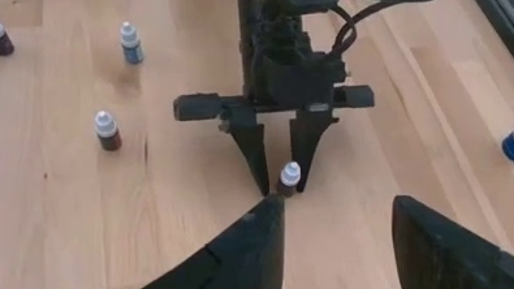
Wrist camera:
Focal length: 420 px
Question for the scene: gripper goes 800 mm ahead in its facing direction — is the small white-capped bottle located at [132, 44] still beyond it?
no
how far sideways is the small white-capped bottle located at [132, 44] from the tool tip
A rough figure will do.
185 mm to the left
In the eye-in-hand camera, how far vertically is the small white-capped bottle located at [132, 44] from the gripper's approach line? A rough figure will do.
9 mm up
